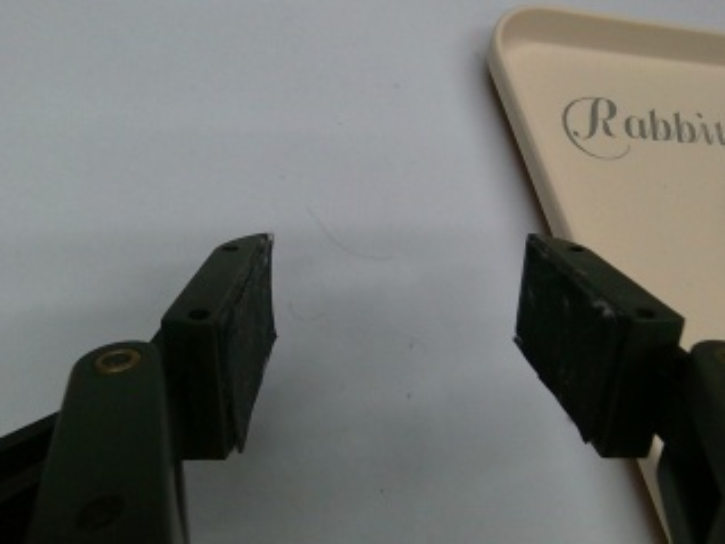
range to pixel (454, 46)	19 cm
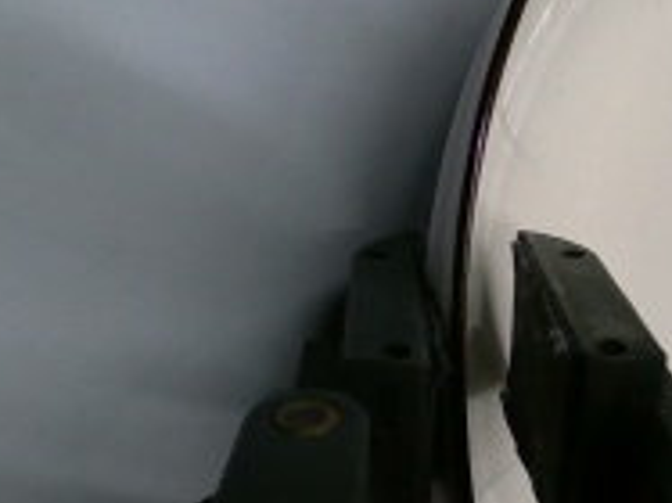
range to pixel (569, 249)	10 cm
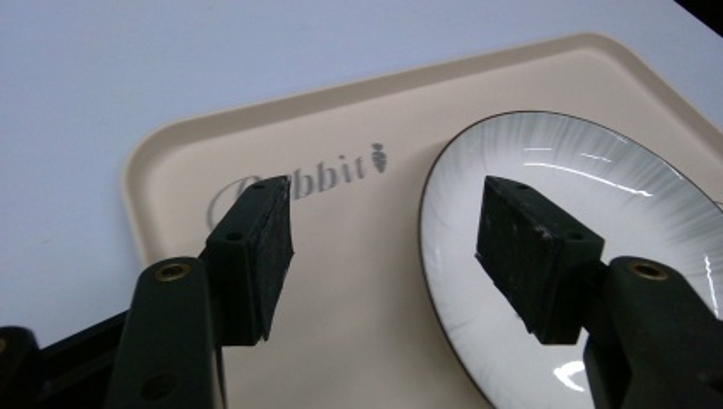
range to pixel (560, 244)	8 cm
